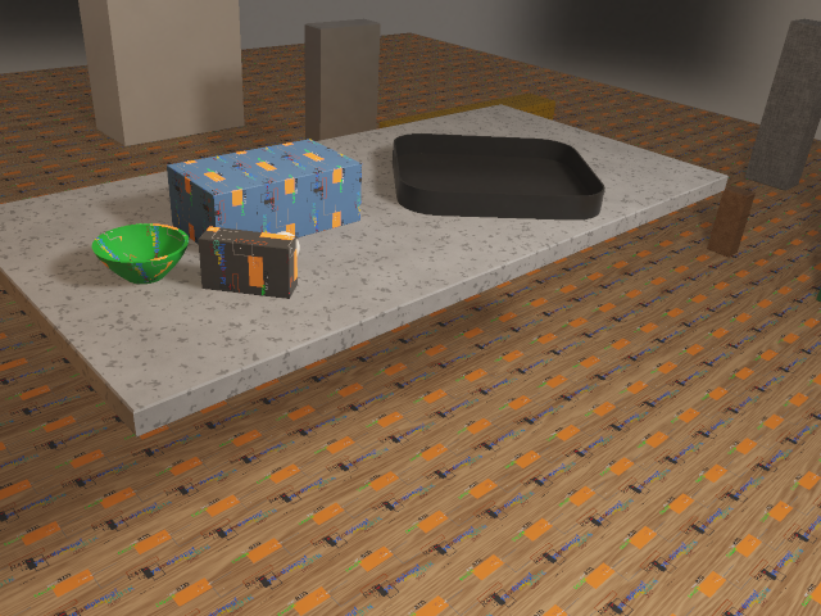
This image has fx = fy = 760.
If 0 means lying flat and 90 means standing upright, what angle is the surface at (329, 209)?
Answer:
90 deg.
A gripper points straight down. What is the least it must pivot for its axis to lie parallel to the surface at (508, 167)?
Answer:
90 deg.
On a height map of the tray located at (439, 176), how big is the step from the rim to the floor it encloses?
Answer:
3.5 centimetres.
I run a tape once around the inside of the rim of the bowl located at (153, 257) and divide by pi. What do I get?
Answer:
9.7 centimetres.
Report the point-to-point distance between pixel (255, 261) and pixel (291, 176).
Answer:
17.1 centimetres.
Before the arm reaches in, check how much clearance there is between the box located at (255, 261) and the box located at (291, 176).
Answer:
4.2 centimetres.
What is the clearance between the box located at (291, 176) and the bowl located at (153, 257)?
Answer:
3.7 centimetres.
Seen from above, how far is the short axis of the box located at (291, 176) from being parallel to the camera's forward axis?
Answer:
41 deg.
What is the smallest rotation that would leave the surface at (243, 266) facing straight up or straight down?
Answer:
90 deg.
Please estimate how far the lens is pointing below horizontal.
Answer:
30 deg.
